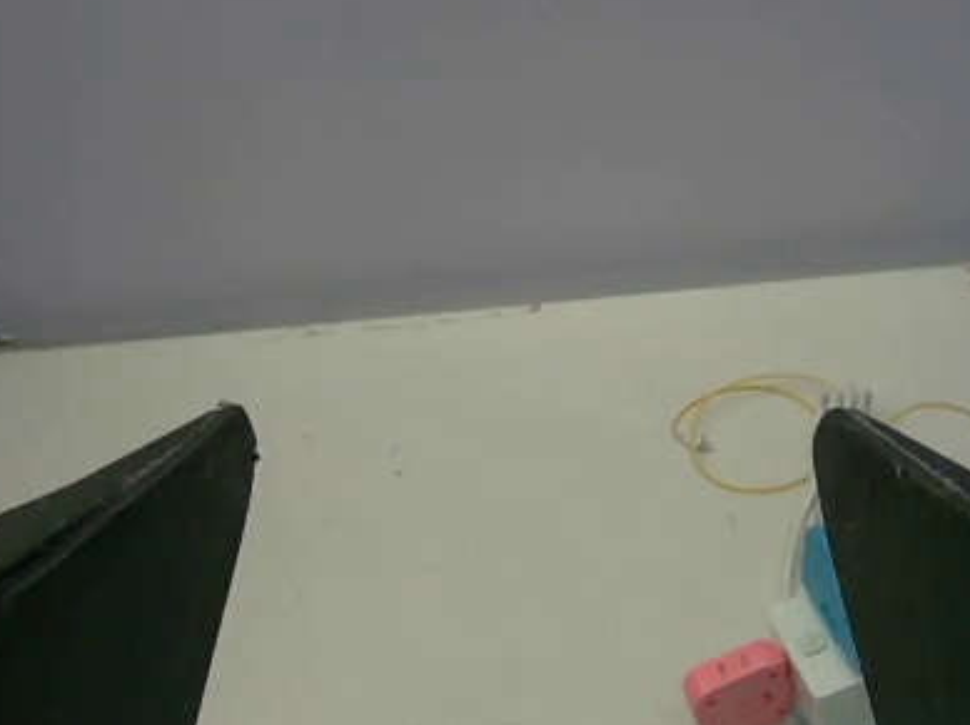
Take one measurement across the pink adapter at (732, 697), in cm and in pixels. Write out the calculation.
True span ≈ 5.7 cm
Endpoints: (694, 712), (794, 674)
Span in the image = √((794 - 694)² + (712 - 674)²) = 107 px
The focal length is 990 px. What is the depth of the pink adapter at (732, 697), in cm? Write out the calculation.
Depth = focal length × true span / span in the image = 990 × 5.7 / 107 = 52.7 cm
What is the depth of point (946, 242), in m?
0.873
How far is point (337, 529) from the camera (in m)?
0.768
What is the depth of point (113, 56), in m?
0.869
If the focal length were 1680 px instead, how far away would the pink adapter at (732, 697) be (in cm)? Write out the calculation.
Depth = focal length × true span / span in the image = 1680 × 5.7 / 107 = 89.5 cm
